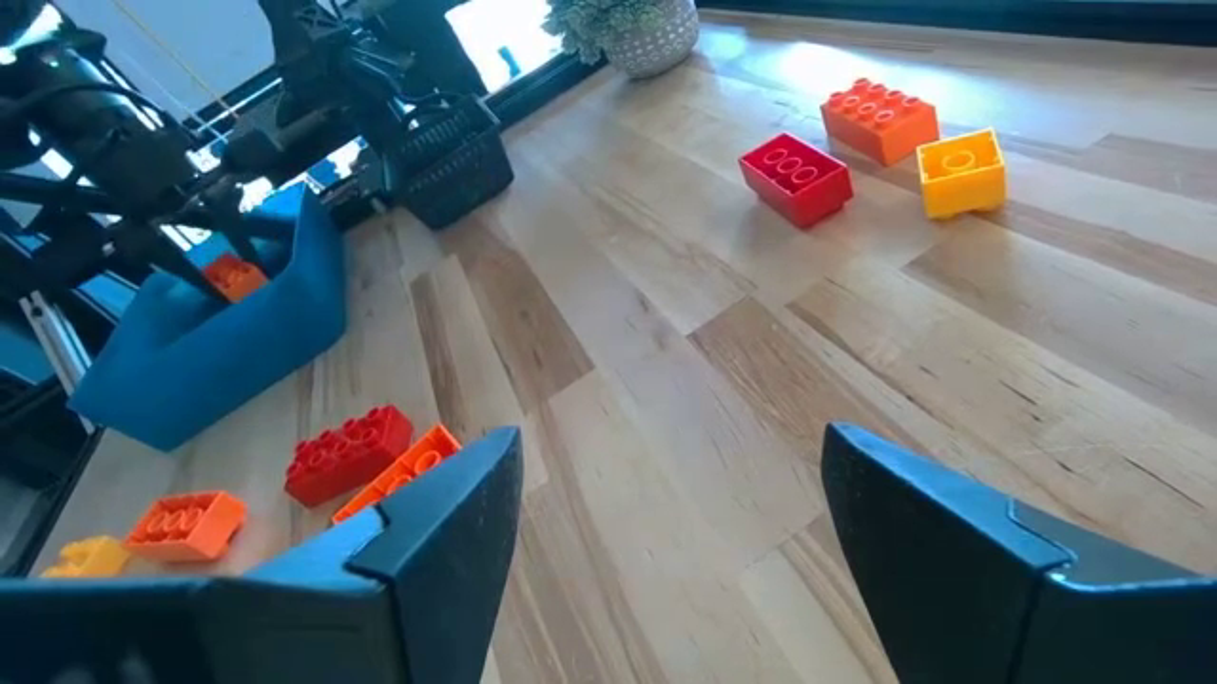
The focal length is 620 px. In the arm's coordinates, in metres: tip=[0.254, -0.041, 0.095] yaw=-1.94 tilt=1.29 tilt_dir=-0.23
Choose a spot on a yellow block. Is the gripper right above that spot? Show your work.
Yellow block: at (961, 162)
Where the gripper would land: below the image
Error right in the image ≈ 0.116 m
Error up in the image ≈ 0.190 m
Image right, in the arm's axes = (cos(yaw), sin(yaw)) = (cos(-1.94), sin(-1.94)) = (-0.361, -0.933)
Image up, in the arm's axes = (-sin(yaw), cos(yaw)) = (0.933, -0.361)
Move = error right × image right + error up × image up = 0.116 × (-0.361, -0.933) + 0.190 × (0.933, -0.361) = (0.135, -0.177) m
Goal = tip + move = (0.254, -0.041) + (0.135, -0.177) = (0.389, -0.218) m
Distance to move = √(0.135² + (-0.177)²) = 0.223 m
Lined up (within 0.02 m)? 0.223 ≥ 0.02, so no
